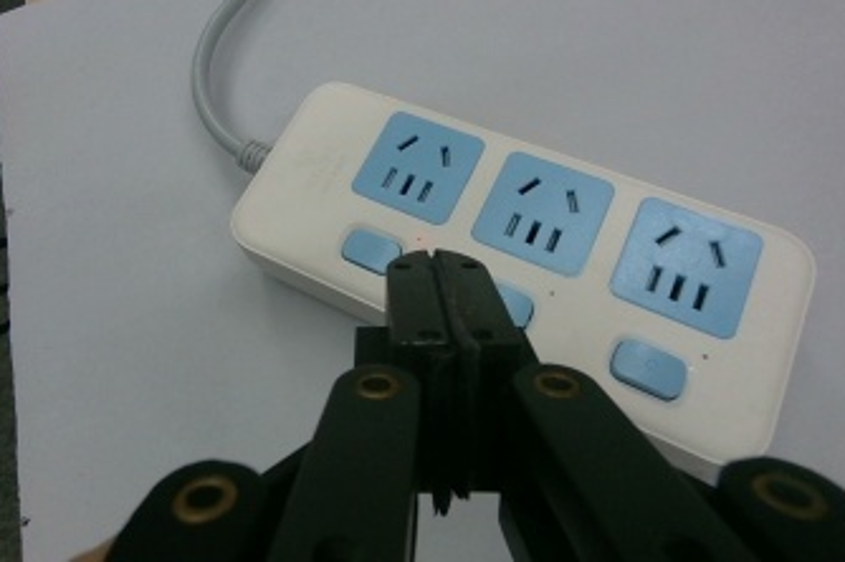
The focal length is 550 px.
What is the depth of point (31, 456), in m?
0.190
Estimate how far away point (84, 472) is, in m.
0.185
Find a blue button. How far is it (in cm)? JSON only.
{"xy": [646, 365], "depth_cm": 14.3}
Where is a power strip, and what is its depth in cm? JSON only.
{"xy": [656, 287], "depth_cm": 15.3}
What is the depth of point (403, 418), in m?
0.065
